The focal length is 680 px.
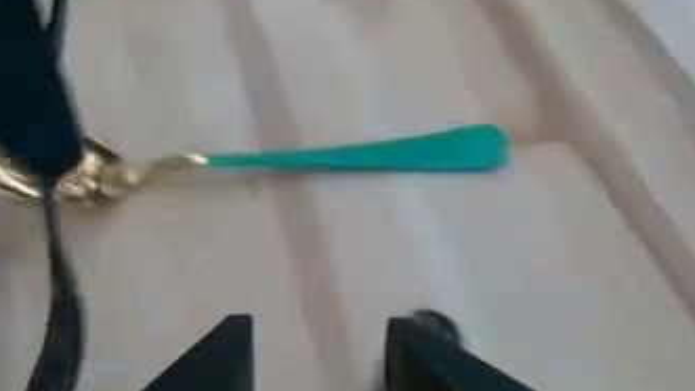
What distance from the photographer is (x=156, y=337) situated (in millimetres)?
209

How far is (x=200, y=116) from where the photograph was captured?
0.267 m

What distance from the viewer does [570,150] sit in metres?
0.265

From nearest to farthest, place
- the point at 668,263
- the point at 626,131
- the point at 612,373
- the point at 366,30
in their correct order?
the point at 612,373
the point at 668,263
the point at 626,131
the point at 366,30

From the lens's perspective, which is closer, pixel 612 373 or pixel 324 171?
pixel 612 373

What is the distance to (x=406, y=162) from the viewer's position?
0.257 meters

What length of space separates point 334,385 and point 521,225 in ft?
0.286

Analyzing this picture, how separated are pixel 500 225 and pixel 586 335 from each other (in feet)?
0.149

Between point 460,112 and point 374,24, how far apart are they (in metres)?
0.061

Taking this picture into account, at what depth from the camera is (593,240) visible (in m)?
0.241

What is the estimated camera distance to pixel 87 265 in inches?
8.80

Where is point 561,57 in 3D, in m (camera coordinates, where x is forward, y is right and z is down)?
(0.296, 0.087, -0.056)

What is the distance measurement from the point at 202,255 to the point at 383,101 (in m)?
0.097

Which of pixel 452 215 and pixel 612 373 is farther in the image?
pixel 452 215

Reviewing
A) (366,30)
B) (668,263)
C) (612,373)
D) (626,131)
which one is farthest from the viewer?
(366,30)

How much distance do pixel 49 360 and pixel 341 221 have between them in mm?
107

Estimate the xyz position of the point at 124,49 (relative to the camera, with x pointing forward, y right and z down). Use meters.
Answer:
(0.290, -0.097, -0.063)

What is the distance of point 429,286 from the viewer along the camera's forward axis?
226 millimetres

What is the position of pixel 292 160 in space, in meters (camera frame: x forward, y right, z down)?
(0.253, -0.021, -0.013)

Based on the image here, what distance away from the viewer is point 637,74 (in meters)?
0.292

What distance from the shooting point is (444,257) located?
0.233 meters

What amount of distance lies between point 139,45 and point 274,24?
6.0cm
